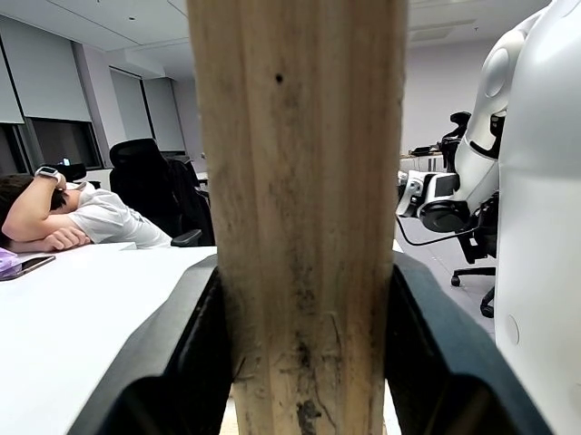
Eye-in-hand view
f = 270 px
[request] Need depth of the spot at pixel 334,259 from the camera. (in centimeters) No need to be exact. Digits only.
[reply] 7
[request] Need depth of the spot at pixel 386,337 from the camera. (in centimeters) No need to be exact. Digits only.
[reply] 7
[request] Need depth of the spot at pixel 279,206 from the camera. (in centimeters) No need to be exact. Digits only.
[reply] 6
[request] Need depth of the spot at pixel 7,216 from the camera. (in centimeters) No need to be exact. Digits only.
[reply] 85
